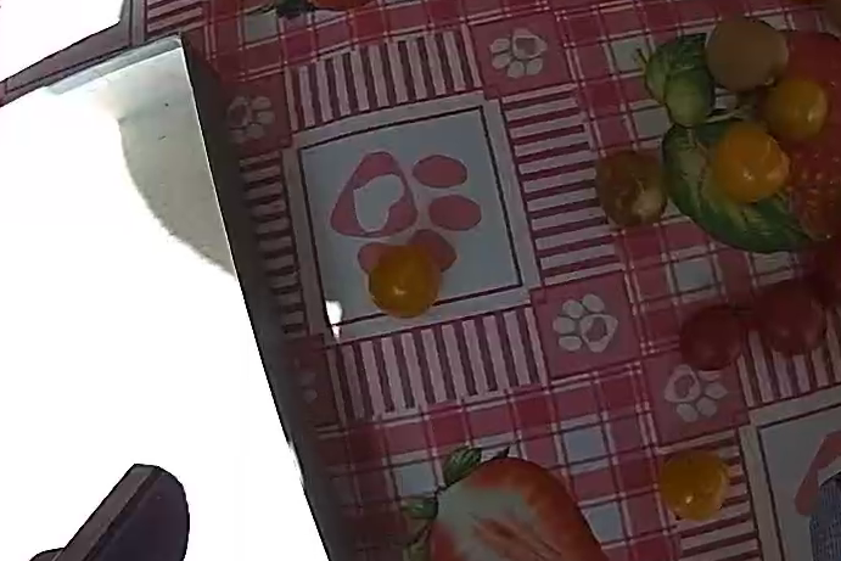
Is the yellow tomato @ x=747, y=163's width bigger than 10 mm? Answer yes or no. Answer: Yes
i need the depth for the yellow tomato @ x=747, y=163
In mm, please. A rough figure will do. Answer: The yellow tomato @ x=747, y=163 sits about 219 mm away.
Give me the direct distance from the red tomato @ x=789, y=310 to the yellow tomato @ x=747, y=163. In mm, please. A rough figure will do. Answer: It's about 46 mm.
Tell me which of the red tomato @ x=789, y=310 and the pink strawberry-print cloth @ x=450, y=113 sits nearer to the lens. Answer: The red tomato is nearer the lens.
